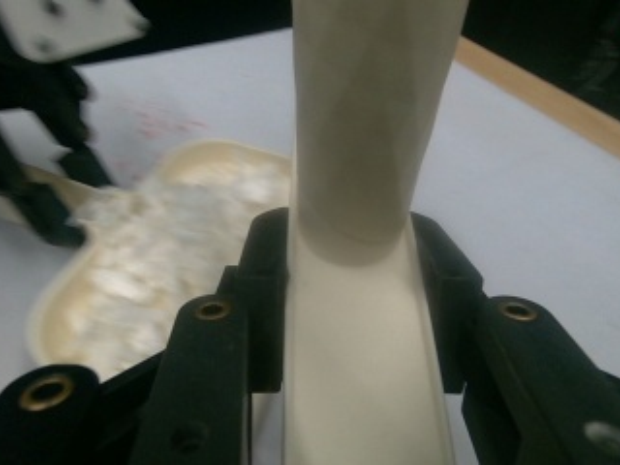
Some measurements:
Less than 50 mm between the lens and the handle seen at x=367, y=117? Write 1 for yes and 0 for no. If it isn't there, say "None". -> 0
Is point x=434, y=386 nearer the camera than point x=101, y=252, or is it the reverse? -> point x=434, y=386
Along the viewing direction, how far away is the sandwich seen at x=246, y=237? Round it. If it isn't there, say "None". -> None
